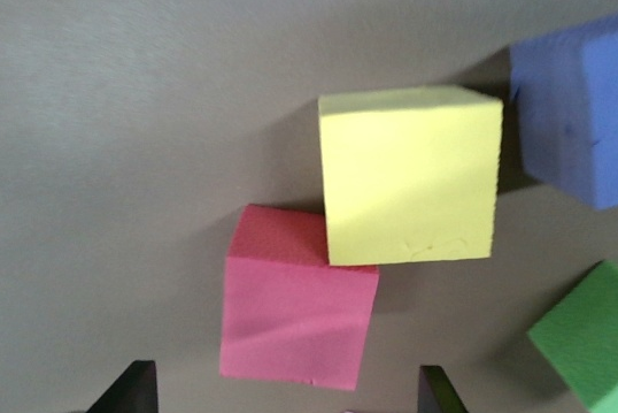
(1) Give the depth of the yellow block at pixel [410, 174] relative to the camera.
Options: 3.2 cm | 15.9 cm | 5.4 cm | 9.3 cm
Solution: 15.9 cm
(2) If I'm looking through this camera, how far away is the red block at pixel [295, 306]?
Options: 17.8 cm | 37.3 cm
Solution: 17.8 cm
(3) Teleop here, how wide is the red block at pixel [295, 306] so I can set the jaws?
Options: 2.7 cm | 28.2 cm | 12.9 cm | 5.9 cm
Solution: 5.9 cm
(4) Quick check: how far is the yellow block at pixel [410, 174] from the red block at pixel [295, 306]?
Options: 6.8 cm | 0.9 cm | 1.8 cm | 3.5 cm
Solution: 6.8 cm
